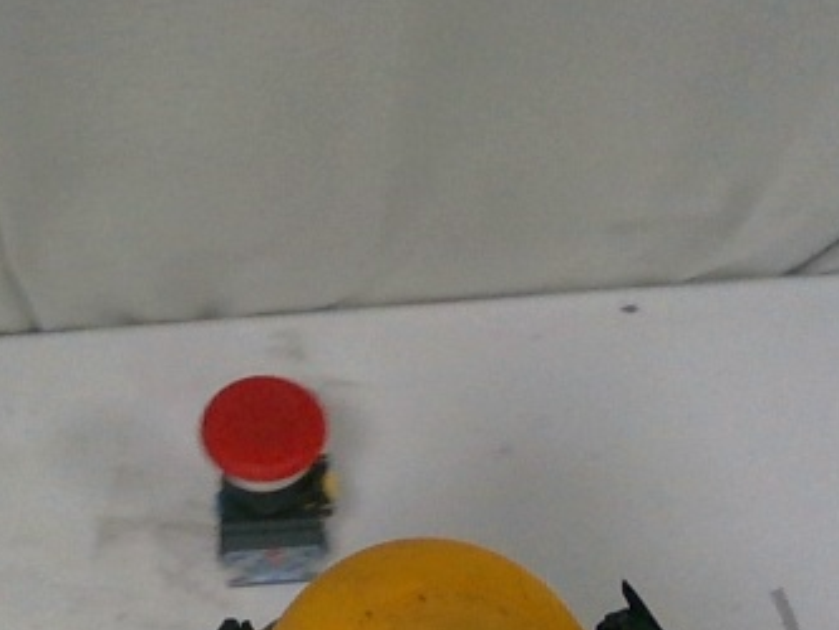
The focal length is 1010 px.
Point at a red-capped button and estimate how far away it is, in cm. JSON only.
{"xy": [263, 429], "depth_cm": 29.6}
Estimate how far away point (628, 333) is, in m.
0.414
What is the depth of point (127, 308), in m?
0.404
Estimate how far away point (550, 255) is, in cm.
39.5
